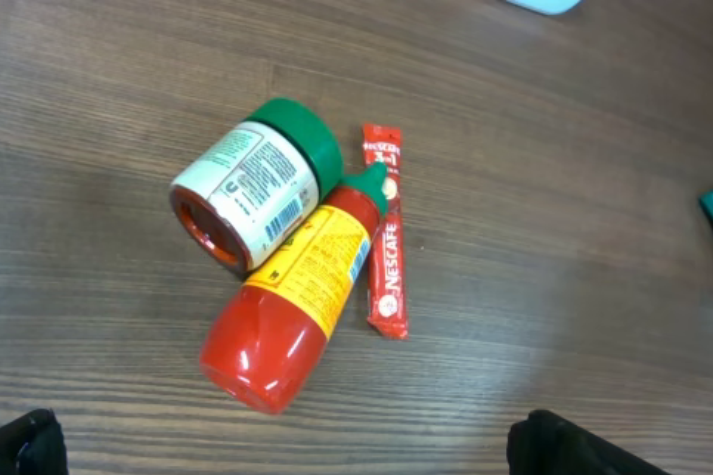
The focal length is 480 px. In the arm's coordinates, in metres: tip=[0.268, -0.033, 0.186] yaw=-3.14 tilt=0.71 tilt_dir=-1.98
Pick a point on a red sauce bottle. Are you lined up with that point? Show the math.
Red sauce bottle: pixel (272, 329)
Going straight down, the gripper lands at: (180, 382)
Error right in the image ≈ 0.039 m
Error up in the image ≈ 0.030 m
Image right, in the arm's axes = (cos(yaw), sin(yaw)) = (cos(-3.14), sin(-3.14)) = (-1.000, -0.002)
Image up, in the arm's axes = (-sin(yaw), cos(yaw)) = (0.002, -1.000)
Move = error right * image right + error up * image up = 0.039 * (-1.000, -0.002) + 0.030 * (0.002, -1.000) = (-0.039, -0.030) m
New position = tip + move = (0.268, -0.033) + (-0.039, -0.030) = (0.229, -0.063) m
Length of the move = sqrt((-0.039)^2 + (-0.030)^2) = 0.049 m
Lined up (within 0.02 m)? 0.049 >= 0.02, so no
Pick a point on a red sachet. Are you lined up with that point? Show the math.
Red sachet: pixel (380, 137)
Going straight down, the gripper lands at: (180, 382)
Error right in the image ≈ 0.132 m
Error up in the image ≈ 0.173 m
Image right, in the arm's axes = (cos(yaw), sin(yaw)) = (cos(-3.14), sin(-3.14)) = (-1.000, -0.002)
Image up, in the arm's axes = (-sin(yaw), cos(yaw)) = (0.002, -1.000)
Move = error right * image right + error up * image up = 0.132 * (-1.000, -0.002) + 0.173 * (0.002, -1.000) = (-0.132, -0.173) m
New position = tip + move = (0.268, -0.033) + (-0.132, -0.173) = (0.136, -0.206) m
Length of the move = sqrt((-0.132)^2 + (-0.173)^2) = 0.218 m
Lined up (within 0.02 m)? 0.218 >= 0.02, so no
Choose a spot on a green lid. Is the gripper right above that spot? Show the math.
Green lid: pixel (282, 112)
Going straight down, the gripper lands at: (180, 382)
Error right in the image ≈ 0.041 m
Error up in the image ≈ 0.149 m
Image right, in the arm's axes = (cos(yaw), sin(yaw)) = (cos(-3.14), sin(-3.14)) = (-1.000, -0.002)
Image up, in the arm's axes = (-sin(yaw), cos(yaw)) = (0.002, -1.000)
Move = error right * image right + error up * image up = 0.041 * (-1.000, -0.002) + 0.149 * (0.002, -1.000) = (-0.041, -0.149) m
New position = tip + move = (0.268, -0.033) + (-0.041, -0.149) = (0.227, -0.182) m
Length of the move = sqrt((-0.041)^2 + (-0.149)^2) = 0.155 m
Lined up (within 0.02 m)? 0.155 >= 0.02, so no
